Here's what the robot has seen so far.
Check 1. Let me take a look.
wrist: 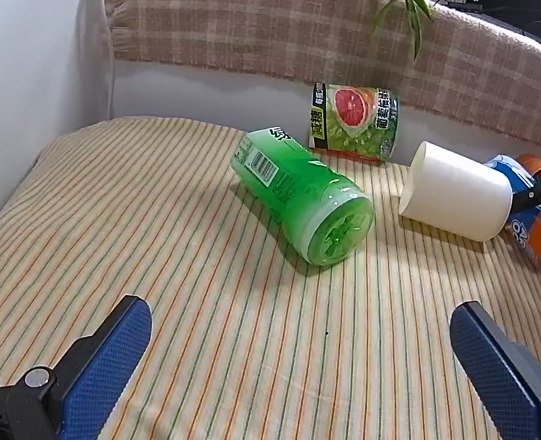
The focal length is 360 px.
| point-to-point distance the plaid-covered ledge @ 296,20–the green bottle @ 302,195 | 0.239 m |
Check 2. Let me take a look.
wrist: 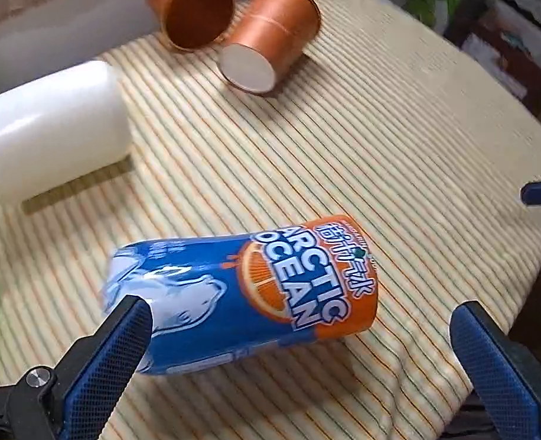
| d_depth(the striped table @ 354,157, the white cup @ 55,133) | 0.094 m |
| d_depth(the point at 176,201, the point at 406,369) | 0.034 m |
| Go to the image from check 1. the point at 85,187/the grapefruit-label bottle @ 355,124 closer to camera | the point at 85,187 |
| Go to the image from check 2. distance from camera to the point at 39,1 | 0.235 m |
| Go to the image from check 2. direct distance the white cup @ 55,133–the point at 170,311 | 0.127 m |
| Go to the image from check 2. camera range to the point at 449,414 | 0.189 m |
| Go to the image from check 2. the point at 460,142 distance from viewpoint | 0.303 m |
